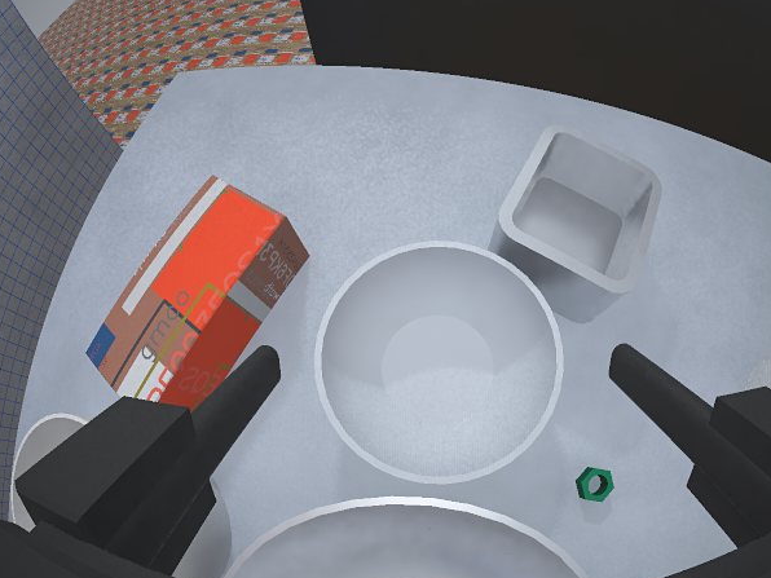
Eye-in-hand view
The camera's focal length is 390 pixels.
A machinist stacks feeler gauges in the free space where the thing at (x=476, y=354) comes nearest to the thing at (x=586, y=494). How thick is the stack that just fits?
0.045 metres
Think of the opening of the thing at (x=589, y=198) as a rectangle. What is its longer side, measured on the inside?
0.069 metres
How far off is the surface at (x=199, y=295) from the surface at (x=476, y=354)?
0.133 metres
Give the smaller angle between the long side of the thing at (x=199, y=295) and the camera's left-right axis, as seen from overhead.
57°
